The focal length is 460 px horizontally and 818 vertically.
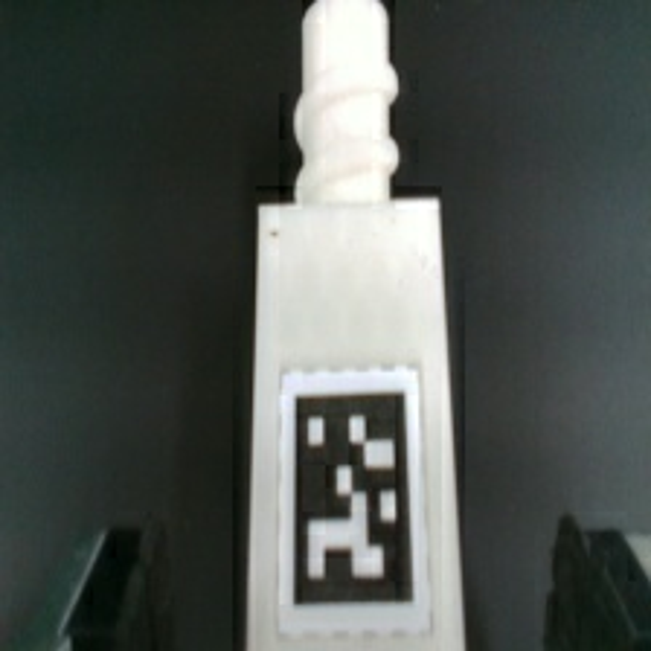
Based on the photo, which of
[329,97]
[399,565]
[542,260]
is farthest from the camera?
[542,260]

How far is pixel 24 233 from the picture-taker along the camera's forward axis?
130 mm

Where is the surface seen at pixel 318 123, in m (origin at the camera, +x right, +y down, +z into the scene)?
(-0.003, -0.025, 0.103)

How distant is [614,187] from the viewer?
127 mm

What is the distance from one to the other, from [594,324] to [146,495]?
117 millimetres

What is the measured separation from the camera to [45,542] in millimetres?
114

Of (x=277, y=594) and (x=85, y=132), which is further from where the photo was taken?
(x=85, y=132)

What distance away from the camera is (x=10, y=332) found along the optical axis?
125 mm

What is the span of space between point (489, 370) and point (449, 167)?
0.035 metres

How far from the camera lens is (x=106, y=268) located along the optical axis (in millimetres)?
127

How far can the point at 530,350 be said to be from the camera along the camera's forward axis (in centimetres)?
11.9

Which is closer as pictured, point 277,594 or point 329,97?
point 277,594

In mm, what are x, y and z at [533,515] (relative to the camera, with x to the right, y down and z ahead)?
(49, 27, 111)

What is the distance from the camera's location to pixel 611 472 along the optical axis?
0.113 metres

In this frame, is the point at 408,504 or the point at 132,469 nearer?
the point at 408,504

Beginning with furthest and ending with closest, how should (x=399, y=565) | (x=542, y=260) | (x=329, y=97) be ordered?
(x=542, y=260), (x=329, y=97), (x=399, y=565)

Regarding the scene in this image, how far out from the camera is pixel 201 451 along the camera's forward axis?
11.7 cm

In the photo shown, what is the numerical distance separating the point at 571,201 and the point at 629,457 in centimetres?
4.0

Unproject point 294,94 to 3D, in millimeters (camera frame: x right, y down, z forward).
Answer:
(-10, -38, 136)

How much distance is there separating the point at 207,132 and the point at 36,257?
0.168ft

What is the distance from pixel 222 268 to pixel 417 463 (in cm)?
6.8

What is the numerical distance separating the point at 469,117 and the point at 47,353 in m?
0.122

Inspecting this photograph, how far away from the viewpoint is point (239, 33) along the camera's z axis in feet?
0.462
